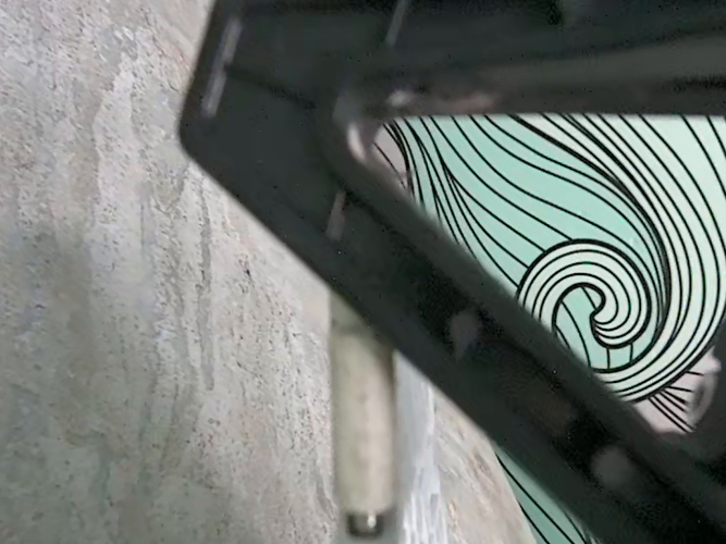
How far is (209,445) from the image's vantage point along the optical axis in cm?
24.9

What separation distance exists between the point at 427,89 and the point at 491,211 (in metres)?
0.48

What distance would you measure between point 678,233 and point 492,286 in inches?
18.75

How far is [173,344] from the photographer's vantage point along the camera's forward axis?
0.26 m

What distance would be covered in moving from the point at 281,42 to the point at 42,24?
0.851 ft

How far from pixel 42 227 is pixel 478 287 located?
20.9cm

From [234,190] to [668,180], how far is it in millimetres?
481

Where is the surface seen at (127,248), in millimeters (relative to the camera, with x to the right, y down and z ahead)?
(-84, -7, 266)

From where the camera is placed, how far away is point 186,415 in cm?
24.7

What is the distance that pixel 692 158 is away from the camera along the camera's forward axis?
0.49 meters

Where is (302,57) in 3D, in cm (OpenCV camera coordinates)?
(-0.5, -1.7, 6.3)

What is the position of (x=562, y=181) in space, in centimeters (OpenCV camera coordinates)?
(14.0, -5.8, 51.9)

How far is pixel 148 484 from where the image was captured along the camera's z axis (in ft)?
0.72

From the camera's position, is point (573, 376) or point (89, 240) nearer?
point (573, 376)

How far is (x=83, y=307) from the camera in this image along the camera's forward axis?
0.23 meters

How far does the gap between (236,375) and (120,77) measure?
0.420ft

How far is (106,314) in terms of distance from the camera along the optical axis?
0.24 metres

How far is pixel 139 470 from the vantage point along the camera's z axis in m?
0.22

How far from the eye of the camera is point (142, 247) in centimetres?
27.2
